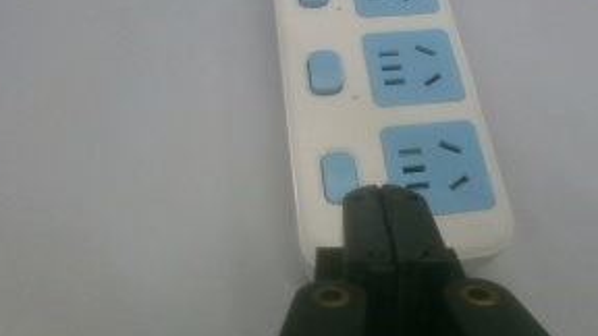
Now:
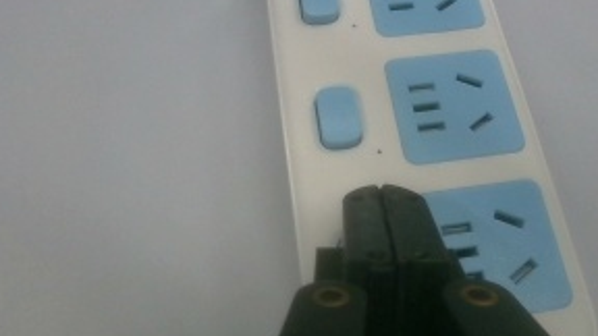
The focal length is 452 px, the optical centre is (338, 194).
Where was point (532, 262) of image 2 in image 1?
[466, 177]
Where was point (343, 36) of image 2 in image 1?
[330, 16]
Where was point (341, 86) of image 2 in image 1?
[327, 50]
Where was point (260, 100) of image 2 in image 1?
[264, 69]
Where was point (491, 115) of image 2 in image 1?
[440, 75]
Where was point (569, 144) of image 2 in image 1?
[510, 110]
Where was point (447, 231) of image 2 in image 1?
[403, 155]
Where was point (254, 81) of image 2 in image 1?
[260, 55]
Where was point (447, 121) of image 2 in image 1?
[407, 78]
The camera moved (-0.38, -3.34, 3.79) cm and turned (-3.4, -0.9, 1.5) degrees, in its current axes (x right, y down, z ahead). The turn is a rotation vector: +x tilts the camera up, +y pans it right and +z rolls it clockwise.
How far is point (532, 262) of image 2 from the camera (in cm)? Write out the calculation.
Match in image 1: (466, 177)
Lens distortion: small
Corrected for the turn = (466, 177) rotated by (3.4, 0.9, -1.5) degrees = (473, 146)
Parallax in y = 146 − 262 = -116 px
Pixels from centre = 146 − 194 = -48 px
Depth = (focal length × move down − pixels from centre × move ahead) ÷ parallax = (452 × (-3.34) − (-48) × 3.79) ÷ (-116) = (-1509.68 − (-181.92)) ÷ (-116) = -1327.76 ÷ (-116) = 11.4 cm
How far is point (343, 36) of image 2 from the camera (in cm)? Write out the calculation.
Match in image 1: (330, 16)
Lens distortion: small
Corrected for the turn = (330, 16) rotated by (3.4, 0.9, -1.5) degrees = (332, -16)
Parallax in y = -16 − 36 = -52 px
Pixels from centre = -16 − 194 = -210 px
Depth = (focal length × move down − pixels from centre × move ahead) ÷ parallax = (452 × (-3.34) − (-210) × 3.79) ÷ (-52) = (-1509.68 − (-795.9)) ÷ (-52) = -713.78 ÷ (-52) = 13.7 cm
